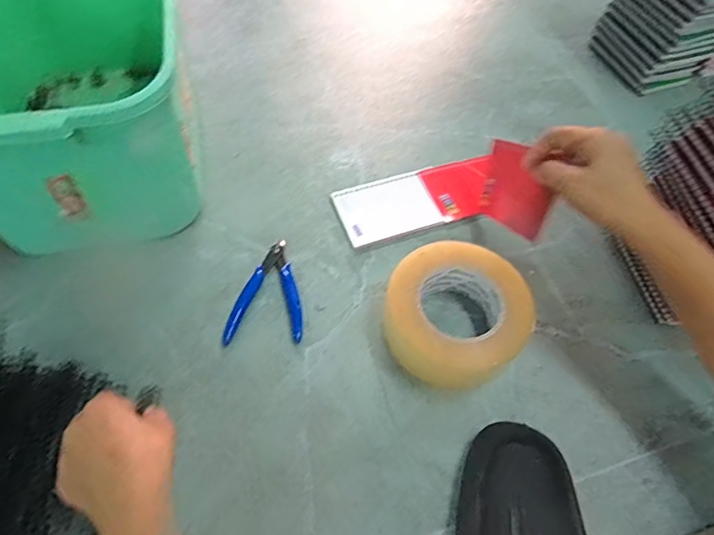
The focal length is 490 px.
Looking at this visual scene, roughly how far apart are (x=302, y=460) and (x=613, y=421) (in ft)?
0.936

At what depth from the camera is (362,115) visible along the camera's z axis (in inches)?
25.51

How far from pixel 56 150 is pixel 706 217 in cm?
54.5

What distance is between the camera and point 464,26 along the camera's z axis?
2.503ft

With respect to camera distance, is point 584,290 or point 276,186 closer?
point 584,290

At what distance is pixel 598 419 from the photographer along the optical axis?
447 millimetres

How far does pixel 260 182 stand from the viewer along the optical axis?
22.73 inches

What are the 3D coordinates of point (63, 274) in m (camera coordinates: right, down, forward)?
(-0.295, 0.007, 0.490)

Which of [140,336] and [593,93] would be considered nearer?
[140,336]

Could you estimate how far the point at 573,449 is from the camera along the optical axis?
17.04 inches

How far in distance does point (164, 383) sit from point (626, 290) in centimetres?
47.6

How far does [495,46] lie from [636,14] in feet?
0.629

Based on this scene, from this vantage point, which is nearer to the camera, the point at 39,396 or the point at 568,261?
the point at 39,396

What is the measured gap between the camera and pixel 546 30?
0.791 metres

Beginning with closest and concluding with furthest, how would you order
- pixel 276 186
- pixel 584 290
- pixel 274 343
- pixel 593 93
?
1. pixel 274 343
2. pixel 584 290
3. pixel 276 186
4. pixel 593 93

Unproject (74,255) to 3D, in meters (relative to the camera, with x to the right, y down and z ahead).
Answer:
(-0.292, -0.013, 0.504)

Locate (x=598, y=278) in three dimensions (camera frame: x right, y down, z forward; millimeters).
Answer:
(261, 11, 526)

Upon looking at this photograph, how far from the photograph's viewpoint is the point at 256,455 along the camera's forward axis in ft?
1.374

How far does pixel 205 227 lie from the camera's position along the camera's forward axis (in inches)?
21.23

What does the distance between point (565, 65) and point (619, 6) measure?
101 mm

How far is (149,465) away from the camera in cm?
33.0

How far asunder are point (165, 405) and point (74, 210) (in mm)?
204

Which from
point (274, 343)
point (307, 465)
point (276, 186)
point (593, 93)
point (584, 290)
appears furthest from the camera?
point (593, 93)
